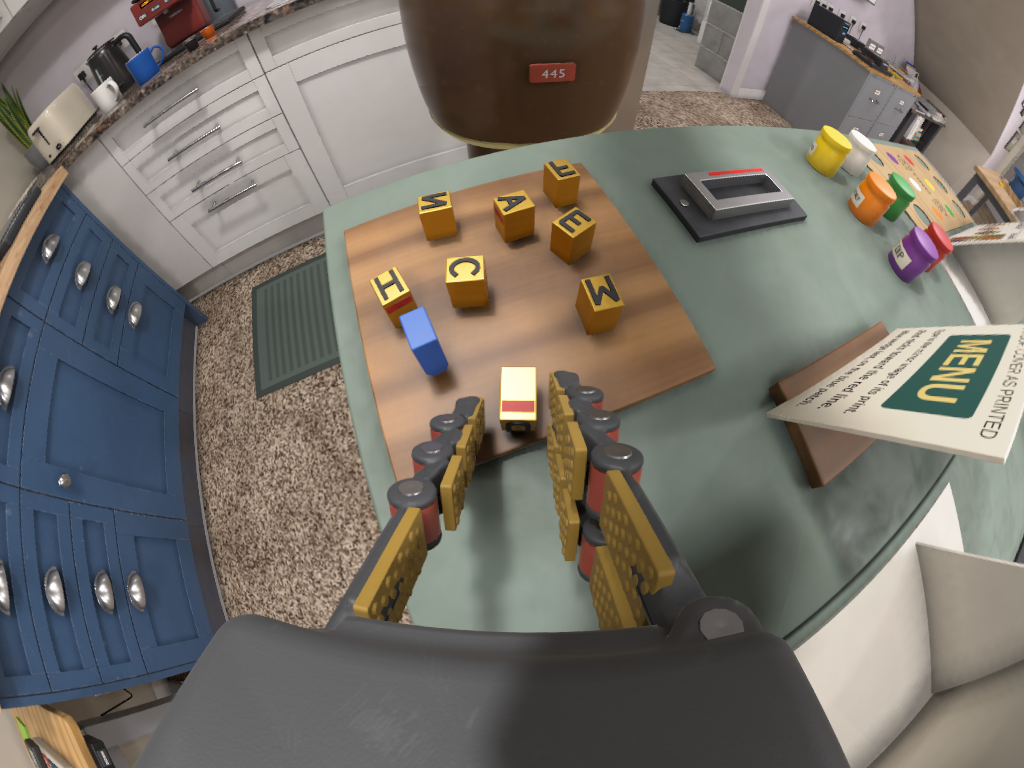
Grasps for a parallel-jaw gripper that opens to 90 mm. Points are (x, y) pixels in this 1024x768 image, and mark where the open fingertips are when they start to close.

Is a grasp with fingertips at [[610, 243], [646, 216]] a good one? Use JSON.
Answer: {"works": false, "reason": "misses"}

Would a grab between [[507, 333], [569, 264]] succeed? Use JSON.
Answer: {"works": false, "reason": "finger_hits_object"}

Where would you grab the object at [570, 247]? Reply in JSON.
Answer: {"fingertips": [[532, 259], [603, 228]]}

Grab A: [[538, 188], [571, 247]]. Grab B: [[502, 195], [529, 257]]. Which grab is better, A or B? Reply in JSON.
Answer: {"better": "B", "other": "misses"}

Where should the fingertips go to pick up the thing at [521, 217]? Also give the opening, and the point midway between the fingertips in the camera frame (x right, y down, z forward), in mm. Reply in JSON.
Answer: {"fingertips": [[483, 233], [543, 214]], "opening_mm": 45, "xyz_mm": [1, -109, 246]}

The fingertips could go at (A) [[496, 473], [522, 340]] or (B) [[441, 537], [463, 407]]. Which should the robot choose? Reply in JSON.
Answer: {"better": "A", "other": "misses"}

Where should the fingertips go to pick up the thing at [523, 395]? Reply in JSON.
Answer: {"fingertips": [[480, 404], [554, 405]]}

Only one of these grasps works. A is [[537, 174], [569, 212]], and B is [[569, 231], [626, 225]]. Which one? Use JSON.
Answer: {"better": "A", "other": "misses"}

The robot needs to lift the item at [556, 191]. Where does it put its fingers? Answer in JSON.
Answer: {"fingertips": [[535, 197], [583, 184]]}

